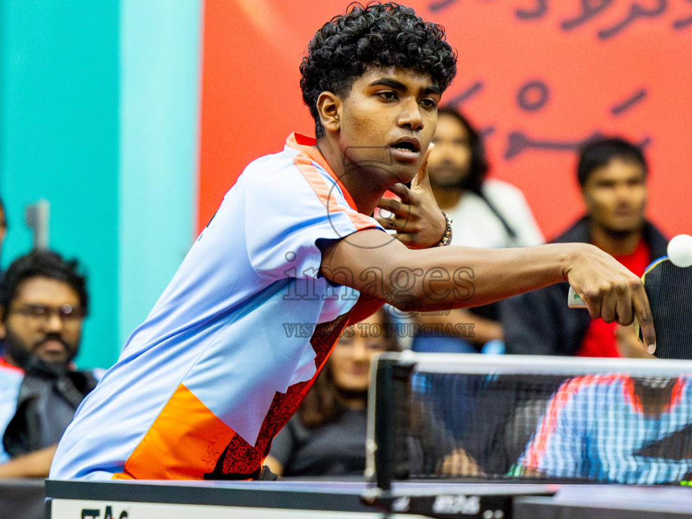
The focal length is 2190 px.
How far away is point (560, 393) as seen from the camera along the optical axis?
4075 millimetres

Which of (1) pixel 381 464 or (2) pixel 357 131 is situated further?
(2) pixel 357 131

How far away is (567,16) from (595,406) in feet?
28.4

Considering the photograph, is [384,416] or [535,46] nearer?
[384,416]

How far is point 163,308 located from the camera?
4.64 m

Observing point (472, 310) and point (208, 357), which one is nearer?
point (208, 357)

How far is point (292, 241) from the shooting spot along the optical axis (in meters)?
4.20

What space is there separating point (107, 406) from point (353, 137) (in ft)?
2.74

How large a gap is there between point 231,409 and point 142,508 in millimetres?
663

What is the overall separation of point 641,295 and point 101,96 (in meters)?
9.06

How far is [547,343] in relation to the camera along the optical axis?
9.64 metres

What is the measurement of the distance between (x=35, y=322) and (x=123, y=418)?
16.9 ft

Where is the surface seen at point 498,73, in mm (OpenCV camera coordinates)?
(885, -1084, 12722)

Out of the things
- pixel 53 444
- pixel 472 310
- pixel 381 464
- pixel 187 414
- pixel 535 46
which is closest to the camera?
pixel 381 464

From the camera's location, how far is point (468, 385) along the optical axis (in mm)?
3960

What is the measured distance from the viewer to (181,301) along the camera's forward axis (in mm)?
4624

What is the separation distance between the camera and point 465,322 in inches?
383

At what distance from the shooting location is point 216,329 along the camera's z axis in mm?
4510

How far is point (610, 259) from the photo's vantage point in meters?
3.98

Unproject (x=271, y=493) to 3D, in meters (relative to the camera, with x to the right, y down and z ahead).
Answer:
(-0.12, 0.39, 3.63)

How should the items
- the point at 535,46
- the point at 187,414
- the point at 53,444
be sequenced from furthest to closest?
the point at 535,46
the point at 53,444
the point at 187,414

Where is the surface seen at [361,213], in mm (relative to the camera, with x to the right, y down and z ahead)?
(34, -97, 4660)

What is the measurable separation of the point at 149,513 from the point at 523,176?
8.98 m
